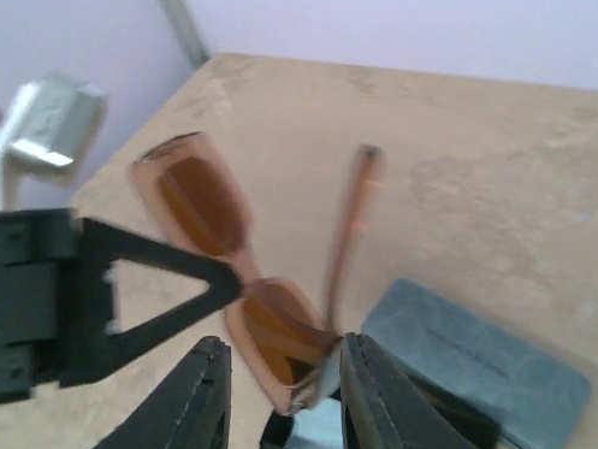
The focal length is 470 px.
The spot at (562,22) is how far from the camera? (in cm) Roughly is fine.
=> The camera is 50 cm from the spot at (562,22).
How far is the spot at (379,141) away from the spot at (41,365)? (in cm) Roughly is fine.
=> Somewhere around 48 cm.
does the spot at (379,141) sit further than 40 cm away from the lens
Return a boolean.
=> true
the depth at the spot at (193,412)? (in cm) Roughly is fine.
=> Close to 7 cm.
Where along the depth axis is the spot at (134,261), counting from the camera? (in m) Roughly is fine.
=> The camera is 0.21 m from the spot at (134,261).
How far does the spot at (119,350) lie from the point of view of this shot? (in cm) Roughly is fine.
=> About 19 cm from the camera.
